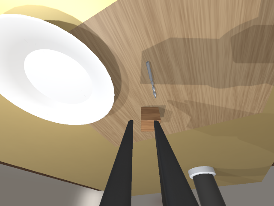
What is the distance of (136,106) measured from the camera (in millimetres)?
206

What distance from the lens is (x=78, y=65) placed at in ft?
0.493

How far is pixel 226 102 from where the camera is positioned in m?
0.199

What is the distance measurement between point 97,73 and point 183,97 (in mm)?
138

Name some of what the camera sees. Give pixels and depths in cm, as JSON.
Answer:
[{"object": "cube", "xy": [149, 118], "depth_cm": 18.7}, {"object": "plate", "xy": [52, 72], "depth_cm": 15.7}]

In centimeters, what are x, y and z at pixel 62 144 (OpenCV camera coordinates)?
(-19.4, 10.8, 30.0)

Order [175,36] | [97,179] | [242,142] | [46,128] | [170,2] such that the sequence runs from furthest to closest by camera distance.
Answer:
[97,179]
[242,142]
[46,128]
[175,36]
[170,2]

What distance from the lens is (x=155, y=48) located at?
0.140 meters

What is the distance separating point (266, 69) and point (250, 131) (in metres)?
0.168

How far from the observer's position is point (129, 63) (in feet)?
0.499

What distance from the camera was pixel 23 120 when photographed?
0.765 feet

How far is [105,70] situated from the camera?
13.5cm

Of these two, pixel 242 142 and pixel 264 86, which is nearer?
pixel 264 86

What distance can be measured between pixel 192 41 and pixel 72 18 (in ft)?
0.441

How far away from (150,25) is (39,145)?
380mm

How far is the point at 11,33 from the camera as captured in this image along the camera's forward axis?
11.5 cm

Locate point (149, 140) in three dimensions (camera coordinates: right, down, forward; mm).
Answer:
(30, 92, 286)

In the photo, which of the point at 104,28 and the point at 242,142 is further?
the point at 242,142
